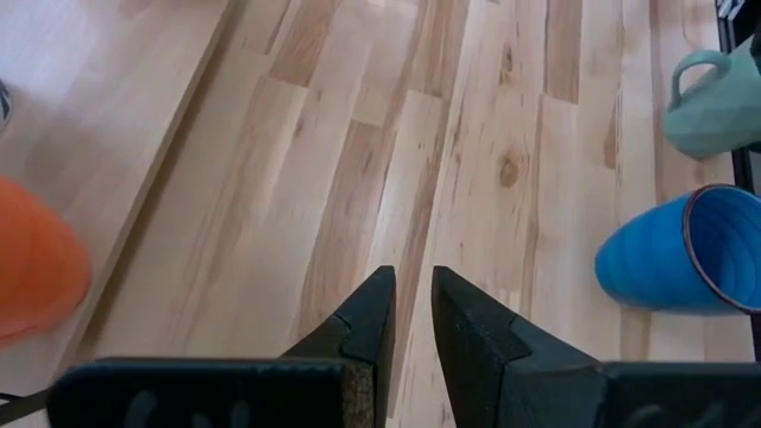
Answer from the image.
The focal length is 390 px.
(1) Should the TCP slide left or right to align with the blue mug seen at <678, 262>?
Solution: right
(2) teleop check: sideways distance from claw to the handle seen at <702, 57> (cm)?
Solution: right: 27.9
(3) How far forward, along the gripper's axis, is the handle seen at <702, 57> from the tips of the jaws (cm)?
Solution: 28.0
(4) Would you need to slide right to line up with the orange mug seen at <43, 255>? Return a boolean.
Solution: false
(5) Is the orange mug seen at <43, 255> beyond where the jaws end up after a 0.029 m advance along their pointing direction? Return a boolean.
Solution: true
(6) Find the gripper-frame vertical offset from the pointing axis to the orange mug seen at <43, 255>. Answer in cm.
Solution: down: 2.1
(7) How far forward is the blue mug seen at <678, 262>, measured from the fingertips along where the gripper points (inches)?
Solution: 5.0
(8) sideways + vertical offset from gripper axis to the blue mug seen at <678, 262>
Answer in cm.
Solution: right: 18.2 / down: 5.7
